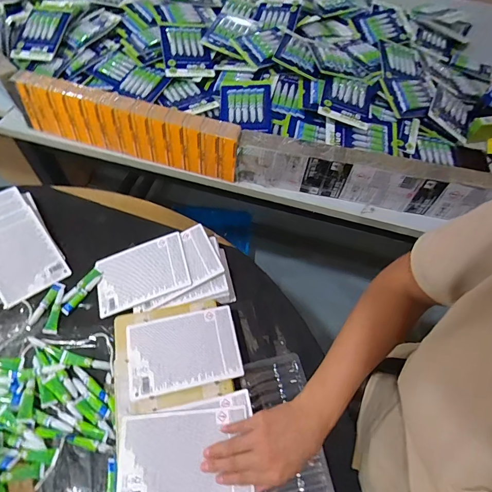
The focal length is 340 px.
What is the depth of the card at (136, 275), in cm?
62.7
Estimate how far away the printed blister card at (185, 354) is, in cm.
53.9
